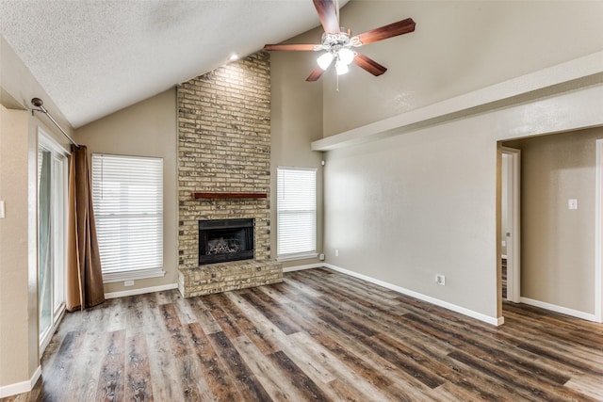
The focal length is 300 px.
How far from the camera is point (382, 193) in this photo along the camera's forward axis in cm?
505

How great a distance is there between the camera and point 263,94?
5.73 m

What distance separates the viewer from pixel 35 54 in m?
2.09

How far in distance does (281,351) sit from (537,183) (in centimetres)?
392

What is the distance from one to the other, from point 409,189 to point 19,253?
176 inches

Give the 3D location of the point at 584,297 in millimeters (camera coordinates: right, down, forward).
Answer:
(3402, 1166, 3639)

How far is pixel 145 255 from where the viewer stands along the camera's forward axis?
4.75 metres

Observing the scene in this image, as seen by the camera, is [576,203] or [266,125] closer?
[576,203]

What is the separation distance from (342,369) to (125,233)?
147 inches

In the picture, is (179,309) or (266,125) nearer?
(179,309)

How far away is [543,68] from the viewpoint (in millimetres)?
3113

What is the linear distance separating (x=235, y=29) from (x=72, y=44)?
5.89ft

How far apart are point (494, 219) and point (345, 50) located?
2574mm

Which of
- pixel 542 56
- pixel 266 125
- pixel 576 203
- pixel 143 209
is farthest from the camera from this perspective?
pixel 266 125

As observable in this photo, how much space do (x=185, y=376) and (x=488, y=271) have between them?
11.3ft

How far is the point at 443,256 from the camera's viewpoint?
4.13 m

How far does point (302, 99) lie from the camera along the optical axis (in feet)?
20.4

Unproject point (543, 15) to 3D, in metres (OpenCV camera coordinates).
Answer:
(2.46, -1.89, 3.08)

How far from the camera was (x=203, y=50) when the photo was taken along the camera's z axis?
11.8 ft

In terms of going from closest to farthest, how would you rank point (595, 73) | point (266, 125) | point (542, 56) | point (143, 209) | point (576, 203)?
point (595, 73) → point (542, 56) → point (576, 203) → point (143, 209) → point (266, 125)

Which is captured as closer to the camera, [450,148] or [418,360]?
[418,360]

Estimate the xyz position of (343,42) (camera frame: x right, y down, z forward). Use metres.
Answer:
(0.39, -1.46, 2.80)

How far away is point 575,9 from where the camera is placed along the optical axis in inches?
113
